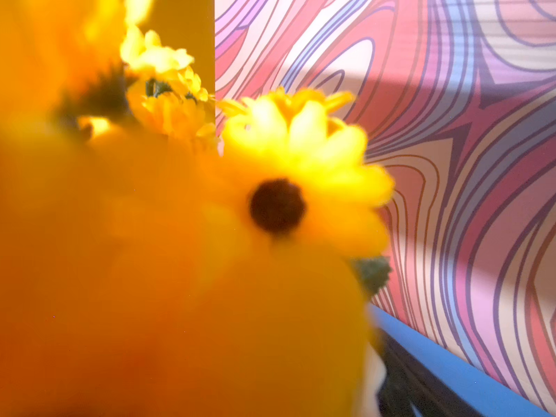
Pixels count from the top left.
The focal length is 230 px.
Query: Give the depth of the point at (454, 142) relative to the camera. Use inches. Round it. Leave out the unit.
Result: 12
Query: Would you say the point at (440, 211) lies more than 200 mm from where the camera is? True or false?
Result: True
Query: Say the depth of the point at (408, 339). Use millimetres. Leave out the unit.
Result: 190
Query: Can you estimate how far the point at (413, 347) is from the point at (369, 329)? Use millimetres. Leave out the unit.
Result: 165
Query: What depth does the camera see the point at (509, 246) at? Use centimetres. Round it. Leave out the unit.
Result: 31
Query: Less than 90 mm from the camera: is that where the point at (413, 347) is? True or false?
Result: False
